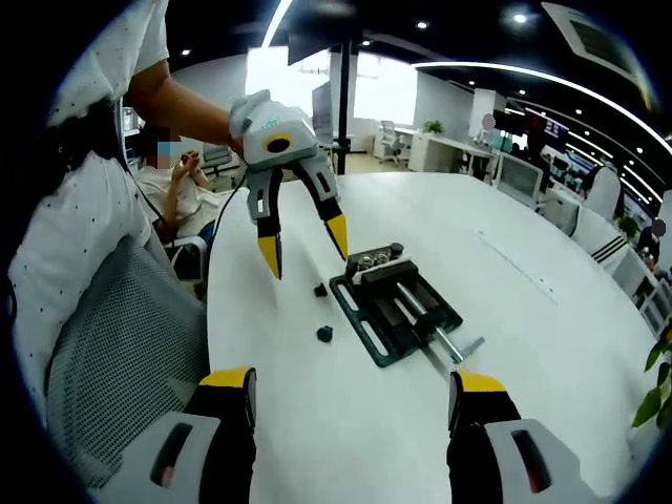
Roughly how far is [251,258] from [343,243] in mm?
207

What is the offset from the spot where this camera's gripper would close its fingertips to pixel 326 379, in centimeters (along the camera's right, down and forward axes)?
(-2.5, 6.0, 9.1)

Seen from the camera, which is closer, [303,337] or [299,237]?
[303,337]

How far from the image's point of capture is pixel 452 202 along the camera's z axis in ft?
2.116

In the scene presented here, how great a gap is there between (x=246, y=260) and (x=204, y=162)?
11.721 feet

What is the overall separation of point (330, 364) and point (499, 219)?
0.669 metres

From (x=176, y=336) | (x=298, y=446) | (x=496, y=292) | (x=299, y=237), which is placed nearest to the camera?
(x=298, y=446)

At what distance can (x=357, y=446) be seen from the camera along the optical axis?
159mm

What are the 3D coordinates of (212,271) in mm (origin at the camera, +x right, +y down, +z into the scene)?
(-231, 10, 339)

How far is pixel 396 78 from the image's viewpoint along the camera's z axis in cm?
337.2

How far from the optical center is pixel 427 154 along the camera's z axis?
10.412 ft

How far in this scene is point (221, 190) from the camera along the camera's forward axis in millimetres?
2719

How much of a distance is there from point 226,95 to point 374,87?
2.855 metres

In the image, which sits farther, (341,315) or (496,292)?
(496,292)

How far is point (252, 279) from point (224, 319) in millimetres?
84

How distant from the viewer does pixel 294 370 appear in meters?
0.222

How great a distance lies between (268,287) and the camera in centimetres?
31.9

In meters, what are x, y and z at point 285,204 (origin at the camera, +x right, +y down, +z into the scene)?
(-0.158, -0.161, 0.553)

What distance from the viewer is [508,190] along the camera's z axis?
1.576m

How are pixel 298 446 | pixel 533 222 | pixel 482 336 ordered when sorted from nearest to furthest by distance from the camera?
pixel 298 446, pixel 482 336, pixel 533 222

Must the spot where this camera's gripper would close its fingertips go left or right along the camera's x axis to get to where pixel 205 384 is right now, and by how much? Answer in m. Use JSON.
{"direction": "left", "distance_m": 0.066}

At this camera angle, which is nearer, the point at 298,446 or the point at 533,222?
the point at 298,446

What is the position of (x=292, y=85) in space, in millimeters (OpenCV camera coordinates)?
(-957, -3236, 2958)

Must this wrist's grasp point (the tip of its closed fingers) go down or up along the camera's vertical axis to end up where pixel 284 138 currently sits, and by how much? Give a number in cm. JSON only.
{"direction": "up", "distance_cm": 18.4}

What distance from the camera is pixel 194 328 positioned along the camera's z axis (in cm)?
25.2

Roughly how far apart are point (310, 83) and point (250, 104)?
4.298 m

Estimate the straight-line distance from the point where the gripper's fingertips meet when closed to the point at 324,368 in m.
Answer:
0.116
